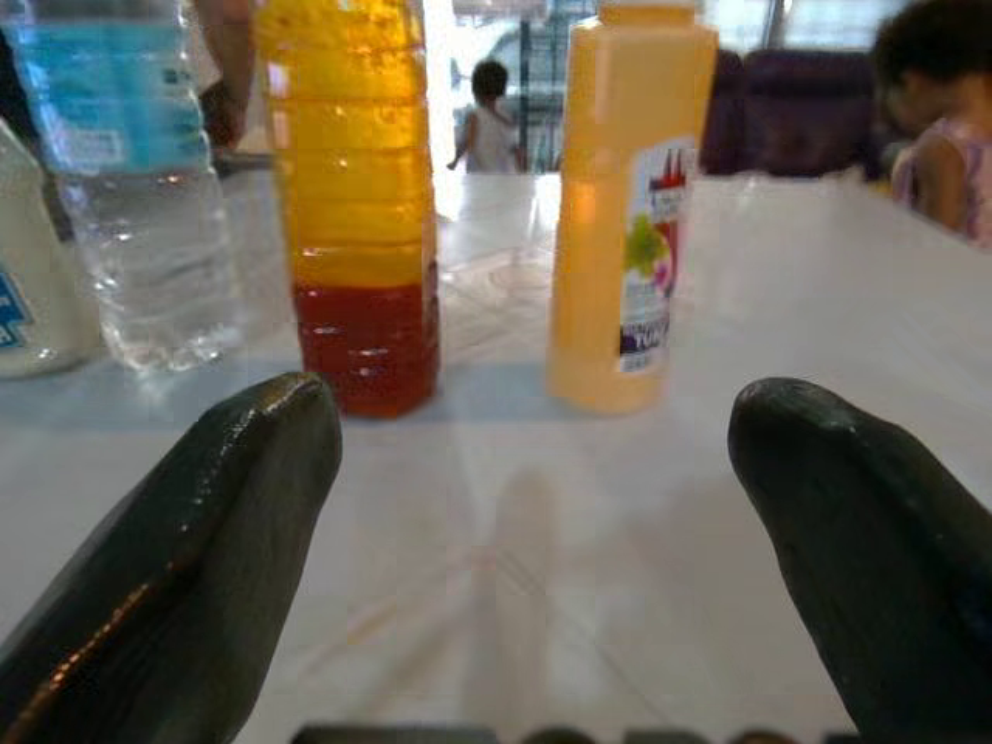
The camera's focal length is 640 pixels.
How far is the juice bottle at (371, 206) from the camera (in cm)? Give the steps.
Physical size ≈ 5.7 cm
Edges: (283, 212), (433, 202)
Apparent size = √((433 - 283)² + (212 - 202)²) = 150 px
Depth = focal length × physical size / apparent size = 640 × 5.7 / 150 = 24.3 cm
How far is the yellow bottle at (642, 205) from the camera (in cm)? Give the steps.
Physical size ≈ 5.0 cm
Edges: (561, 198), (687, 209)
Apparent size = √((687 - 561)² + (209 - 198)²) = 126 px
Depth = focal length × physical size / apparent size = 640 × 5.0 / 126 = 25.4 cm
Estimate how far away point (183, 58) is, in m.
0.265
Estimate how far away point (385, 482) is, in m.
0.226
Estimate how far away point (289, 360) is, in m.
0.313
